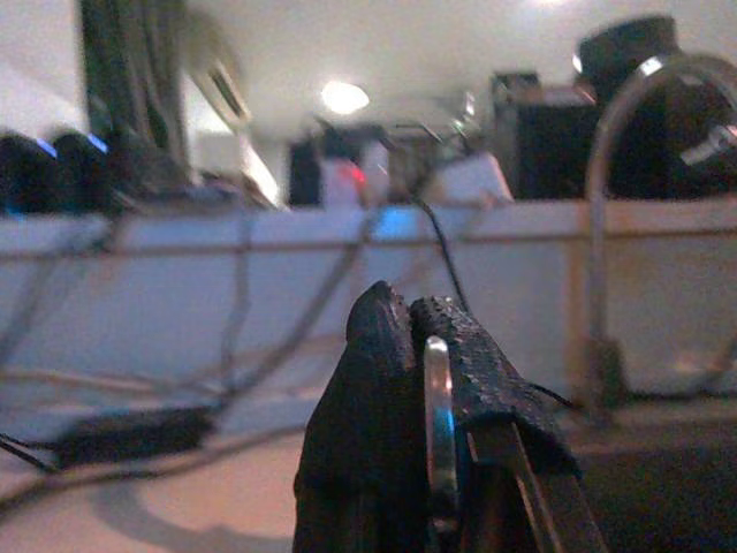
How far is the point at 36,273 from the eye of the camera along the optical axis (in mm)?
457

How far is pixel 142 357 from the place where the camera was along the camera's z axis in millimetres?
469

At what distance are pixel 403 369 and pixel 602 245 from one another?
1.625 feet

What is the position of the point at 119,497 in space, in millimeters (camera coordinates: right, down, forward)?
(-194, 171, 356)

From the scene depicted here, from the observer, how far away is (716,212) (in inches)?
20.18

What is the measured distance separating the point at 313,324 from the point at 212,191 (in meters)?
0.165

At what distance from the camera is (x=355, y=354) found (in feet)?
0.236

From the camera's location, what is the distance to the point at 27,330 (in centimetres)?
45.6

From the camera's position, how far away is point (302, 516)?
60mm

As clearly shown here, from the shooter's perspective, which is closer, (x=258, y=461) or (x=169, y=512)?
(x=169, y=512)

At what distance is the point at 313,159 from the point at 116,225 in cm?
21.9

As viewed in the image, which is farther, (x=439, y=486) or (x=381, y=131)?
(x=381, y=131)

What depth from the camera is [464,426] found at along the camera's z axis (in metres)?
0.062

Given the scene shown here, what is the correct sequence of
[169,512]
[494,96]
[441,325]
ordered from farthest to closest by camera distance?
1. [494,96]
2. [169,512]
3. [441,325]

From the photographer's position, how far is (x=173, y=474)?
0.390 metres

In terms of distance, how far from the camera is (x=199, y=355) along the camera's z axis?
0.473m

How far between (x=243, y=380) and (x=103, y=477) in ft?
0.475

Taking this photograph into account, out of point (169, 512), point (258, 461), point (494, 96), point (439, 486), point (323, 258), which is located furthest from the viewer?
point (494, 96)

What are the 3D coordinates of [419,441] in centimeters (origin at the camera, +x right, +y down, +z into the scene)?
(0.7, 2.2, 6.2)

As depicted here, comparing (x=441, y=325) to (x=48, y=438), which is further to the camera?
(x=48, y=438)

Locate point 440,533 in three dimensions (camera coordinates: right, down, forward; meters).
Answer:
(0.009, 0.034, 0.060)

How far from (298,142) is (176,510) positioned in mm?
395
